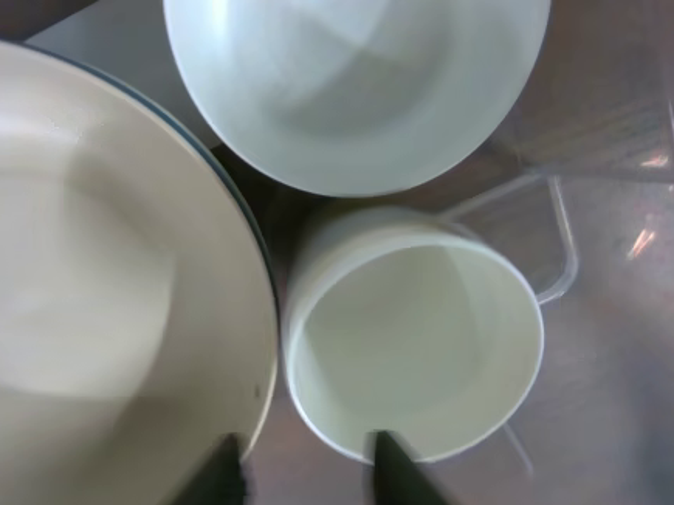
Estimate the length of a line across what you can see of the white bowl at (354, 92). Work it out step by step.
True size ~ 11.0 cm
Edge pixels: (192, 98), (516, 98)
Size in the image = 516 - 192 = 324 px
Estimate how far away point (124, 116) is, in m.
0.165
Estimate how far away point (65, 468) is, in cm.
23.2
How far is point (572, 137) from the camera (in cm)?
24.6
